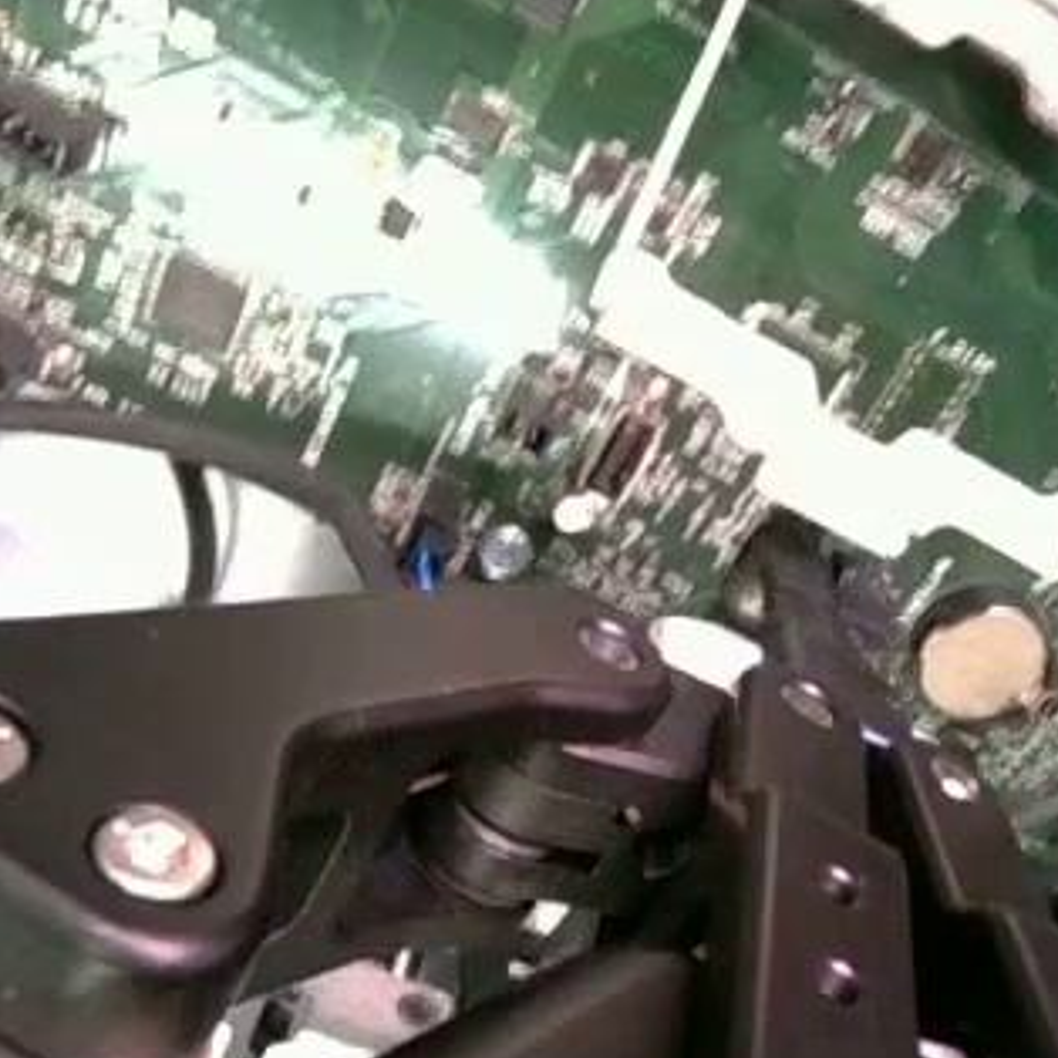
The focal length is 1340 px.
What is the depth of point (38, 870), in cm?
6.6
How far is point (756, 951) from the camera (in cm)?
8.2
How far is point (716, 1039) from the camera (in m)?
0.077
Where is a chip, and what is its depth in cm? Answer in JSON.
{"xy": [200, 304], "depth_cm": 17.9}
